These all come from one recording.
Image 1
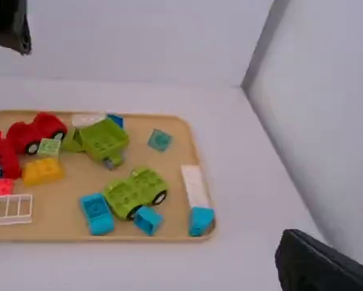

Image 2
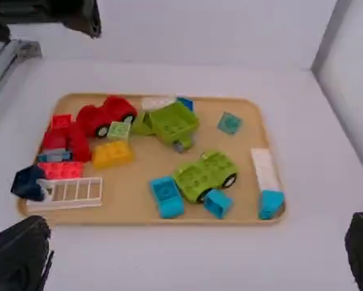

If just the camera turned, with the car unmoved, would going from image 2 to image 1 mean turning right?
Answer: Yes
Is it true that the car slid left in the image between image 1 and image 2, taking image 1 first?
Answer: No
